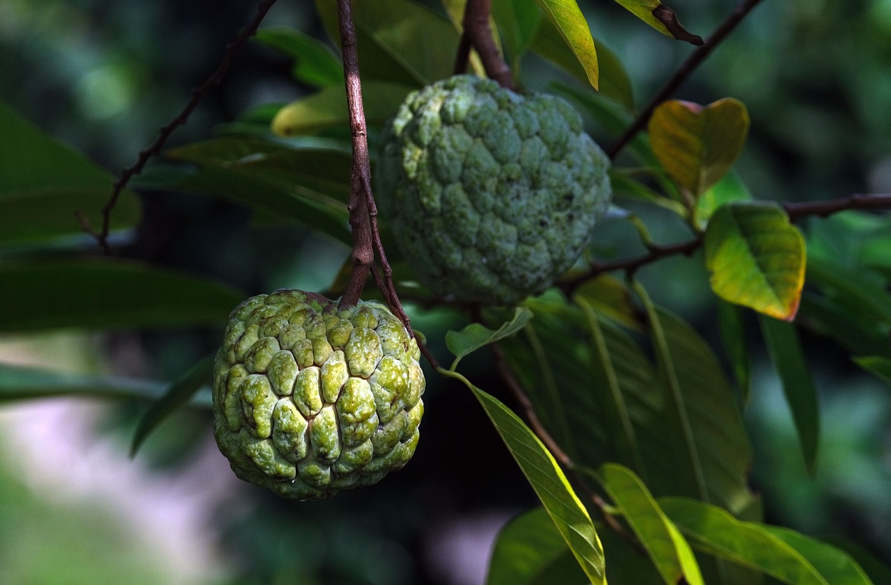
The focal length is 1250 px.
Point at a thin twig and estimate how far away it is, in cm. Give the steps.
Position in the image: (553, 444)
Opposite edges: (489, 343), (642, 552)
Span in pixels = sqrt((642 - 489)^2 + (552 - 343)^2) = 259 px
True span ≈ 9.7 cm
Depth = focal length * true span / span in pixels = 1250 * 9.7 / 259 = 46.8 cm
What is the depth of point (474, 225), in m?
0.43
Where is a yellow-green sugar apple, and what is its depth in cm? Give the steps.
Position in the image: (489, 189)
Opposite edges: (390, 121), (580, 250)
Span in pixels = sqrt((580 - 390)^2 + (250 - 121)^2) = 230 px
True span ≈ 8.0 cm
Depth = focal length * true span / span in pixels = 1250 * 8.0 / 230 = 43.5 cm
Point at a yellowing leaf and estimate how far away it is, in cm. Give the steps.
Position in the image: (757, 258)
Opposite edges: (725, 205), (791, 320)
Span in pixels = sqrt((791 - 725)^2 + (320 - 205)^2) = 133 px
True span ≈ 4.8 cm
Depth = focal length * true span / span in pixels = 1250 * 4.8 / 133 = 45.1 cm
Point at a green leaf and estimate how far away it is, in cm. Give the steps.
Position in the image: (795, 385)
Opposite edges: (775, 318), (814, 472)
Span in pixels = sqrt((814 - 775)^2 + (472 - 318)^2) = 159 px
True span ≈ 6.5 cm
Depth = focal length * true span / span in pixels = 1250 * 6.5 / 159 = 51.1 cm
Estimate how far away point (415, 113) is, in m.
0.44
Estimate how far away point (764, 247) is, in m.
0.45
